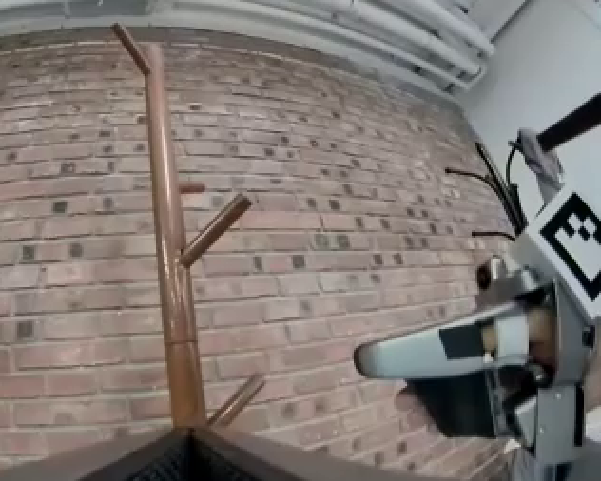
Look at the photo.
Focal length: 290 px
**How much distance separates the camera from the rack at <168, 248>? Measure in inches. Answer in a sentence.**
The rack at <168, 248> sits 10.2in from the camera.

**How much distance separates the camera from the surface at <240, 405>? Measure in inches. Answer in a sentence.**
The surface at <240, 405> sits 9.8in from the camera.

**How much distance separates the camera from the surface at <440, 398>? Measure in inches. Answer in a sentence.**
The surface at <440, 398> sits 6.5in from the camera.

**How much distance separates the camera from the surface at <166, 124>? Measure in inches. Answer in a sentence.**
The surface at <166, 124> sits 13.5in from the camera.

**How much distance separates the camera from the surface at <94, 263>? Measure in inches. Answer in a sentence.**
The surface at <94, 263> sits 19.5in from the camera.

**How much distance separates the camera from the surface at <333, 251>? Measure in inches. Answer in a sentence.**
The surface at <333, 251> sits 32.2in from the camera.

